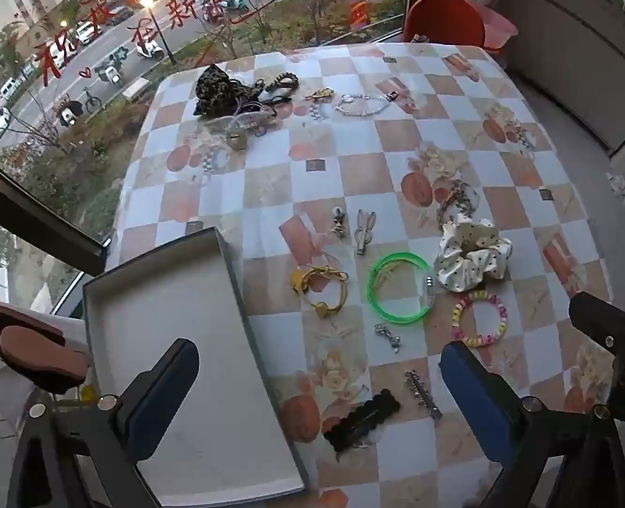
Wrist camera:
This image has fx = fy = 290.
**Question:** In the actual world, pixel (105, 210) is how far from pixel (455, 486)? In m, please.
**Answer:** 1.686 m

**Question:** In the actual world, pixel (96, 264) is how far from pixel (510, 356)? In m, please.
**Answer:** 1.031 m

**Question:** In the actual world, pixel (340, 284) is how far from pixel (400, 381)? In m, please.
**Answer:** 0.123 m

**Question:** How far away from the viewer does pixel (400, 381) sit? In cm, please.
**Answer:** 27.0 cm

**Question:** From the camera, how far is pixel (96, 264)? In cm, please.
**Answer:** 73.1 cm

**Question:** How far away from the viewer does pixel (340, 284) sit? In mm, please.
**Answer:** 312 mm

